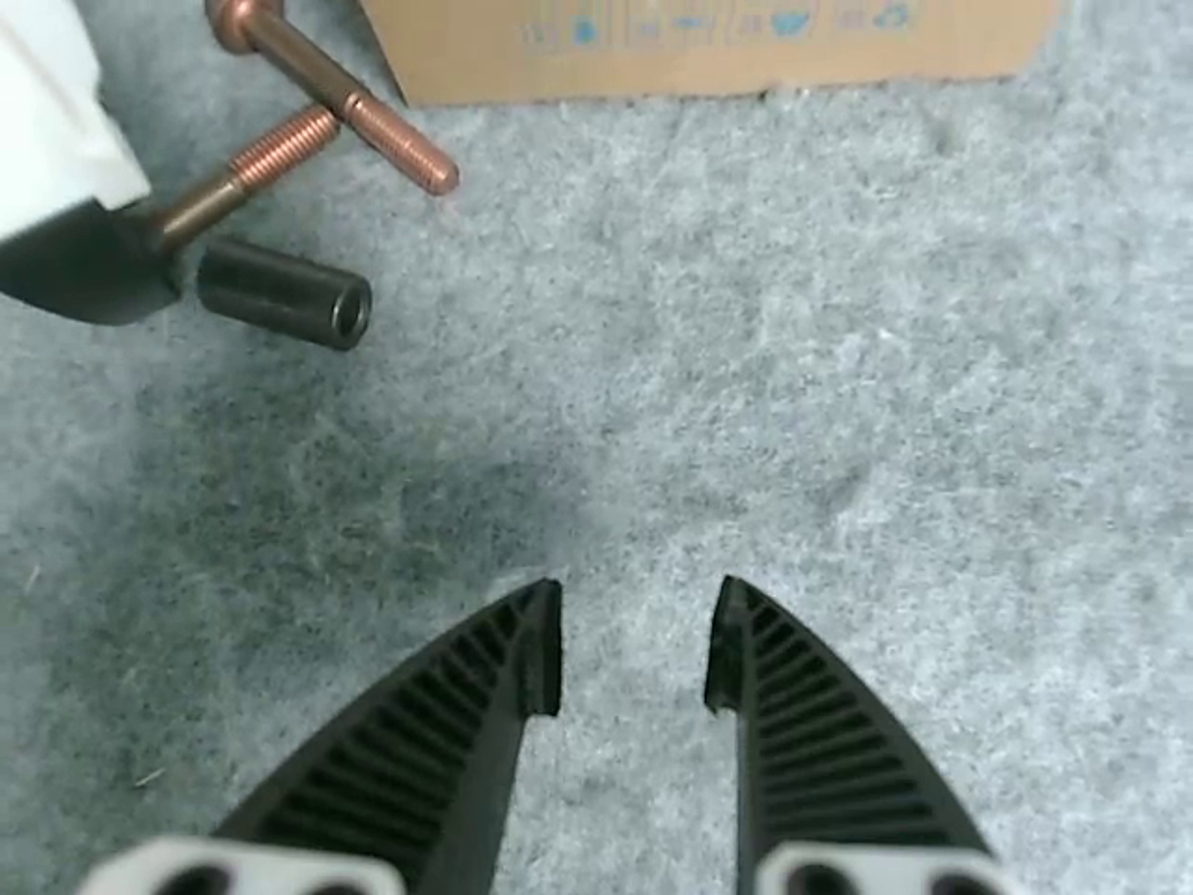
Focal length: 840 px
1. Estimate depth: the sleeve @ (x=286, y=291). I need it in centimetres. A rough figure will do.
19 centimetres
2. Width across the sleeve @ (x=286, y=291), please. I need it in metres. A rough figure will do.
0.02 metres
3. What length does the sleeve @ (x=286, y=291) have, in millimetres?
39 millimetres
